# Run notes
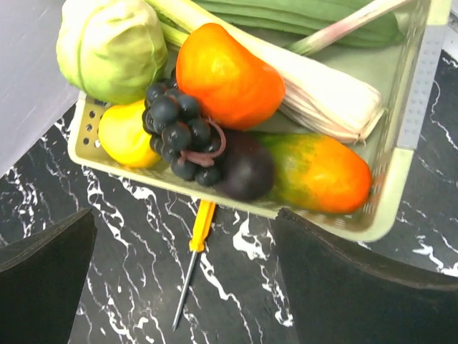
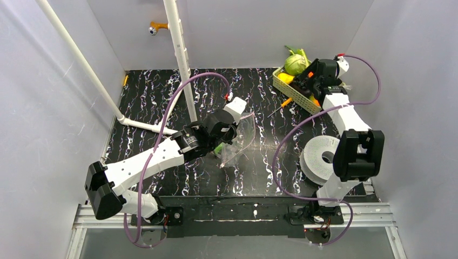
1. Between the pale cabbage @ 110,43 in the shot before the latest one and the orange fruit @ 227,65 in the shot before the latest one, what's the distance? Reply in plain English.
The distance from the pale cabbage @ 110,43 in the shot before the latest one to the orange fruit @ 227,65 in the shot before the latest one is 9.6 cm.
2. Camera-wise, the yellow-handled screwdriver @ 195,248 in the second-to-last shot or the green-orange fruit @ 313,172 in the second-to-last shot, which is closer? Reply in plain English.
Weighing the yellow-handled screwdriver @ 195,248 in the second-to-last shot against the green-orange fruit @ 313,172 in the second-to-last shot for camera distance, the nearer is the green-orange fruit.
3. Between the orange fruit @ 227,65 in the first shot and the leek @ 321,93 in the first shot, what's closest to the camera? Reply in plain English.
Between the orange fruit @ 227,65 in the first shot and the leek @ 321,93 in the first shot, the lens is nearest to the orange fruit.
